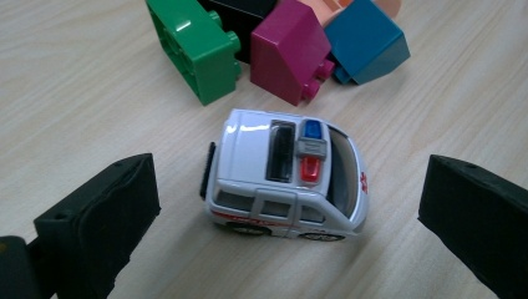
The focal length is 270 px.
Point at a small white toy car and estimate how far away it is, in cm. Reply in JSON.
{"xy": [284, 181], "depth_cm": 9.0}
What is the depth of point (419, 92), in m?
0.146
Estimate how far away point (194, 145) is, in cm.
12.7
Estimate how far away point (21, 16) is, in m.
0.157
